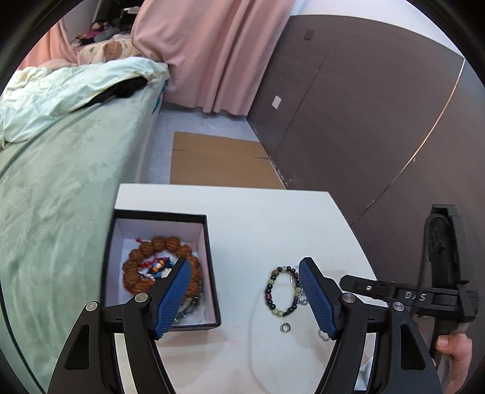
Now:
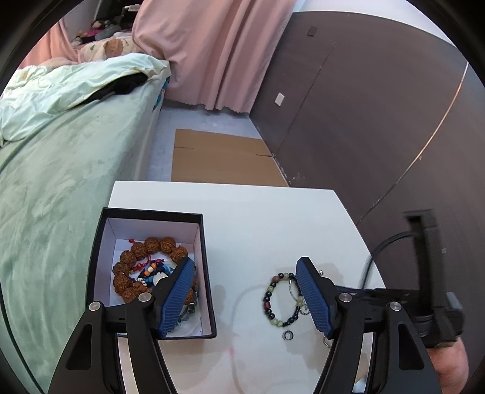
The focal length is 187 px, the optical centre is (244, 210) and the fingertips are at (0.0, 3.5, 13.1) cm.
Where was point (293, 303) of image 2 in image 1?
[292, 294]
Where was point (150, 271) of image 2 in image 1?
[158, 267]
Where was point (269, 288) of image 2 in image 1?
[269, 281]
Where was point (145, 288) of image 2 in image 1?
[154, 283]
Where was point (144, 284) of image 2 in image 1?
[153, 279]
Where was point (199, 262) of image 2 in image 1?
[202, 259]
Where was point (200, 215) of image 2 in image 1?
[204, 216]
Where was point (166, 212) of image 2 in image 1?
[172, 213]
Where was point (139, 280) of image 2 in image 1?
[148, 275]
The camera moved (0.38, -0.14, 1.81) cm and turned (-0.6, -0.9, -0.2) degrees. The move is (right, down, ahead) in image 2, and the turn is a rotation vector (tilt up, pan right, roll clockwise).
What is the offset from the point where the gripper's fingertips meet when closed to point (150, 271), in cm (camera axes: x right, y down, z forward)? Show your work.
Same point in image 1: (158, 267)
Lens distortion: too large to triangulate
Estimated depth ≈ 14.8 cm
Right of the camera ≈ -8.4 cm
Down from the camera ≈ 5.5 cm
Offset = (right, down, depth) − fingertips = (-8.4, 5.5, 14.8) − (0.0, 3.5, 13.1) = (-8.4, 2.0, 1.7) cm
Is that point where the fingertips would close? no
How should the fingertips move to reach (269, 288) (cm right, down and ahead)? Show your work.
Same point in image 1: (269, 281)
Lens distortion: small
With the camera's turn undone = (269, 281) rotated by (0.6, 0.9, 0.2) degrees = (272, 279)
Parallax in y = 279 − 288 = -9 px, too small to triangulate
Estimated depth ≈ 21.2 cm
Right of the camera ≈ 3.1 cm
Down from the camera ≈ 9.4 cm
Offset = (right, down, depth) − fingertips = (3.1, 9.4, 21.2) − (0.0, 3.5, 13.1) = (3.1, 5.9, 8.1) cm
Is that point where the fingertips would close? no
